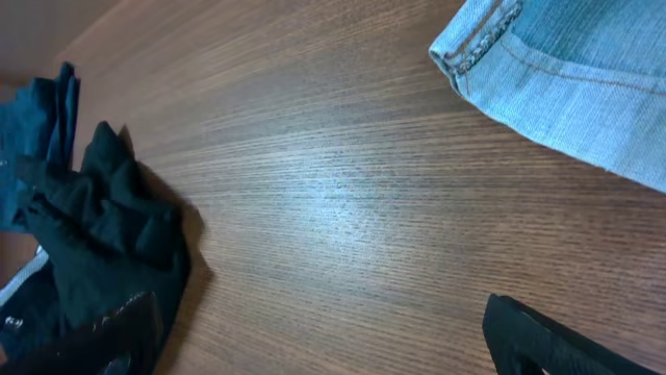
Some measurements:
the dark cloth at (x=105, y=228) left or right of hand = Left.
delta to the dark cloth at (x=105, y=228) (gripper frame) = Left: 216 mm, down: 99 mm and forward: 201 mm.
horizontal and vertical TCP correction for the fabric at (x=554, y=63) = Right: 93 mm and up: 60 mm.
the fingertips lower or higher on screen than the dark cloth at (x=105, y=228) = Lower.
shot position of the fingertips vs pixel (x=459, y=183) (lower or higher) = Lower.
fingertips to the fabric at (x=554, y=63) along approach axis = 76 mm.
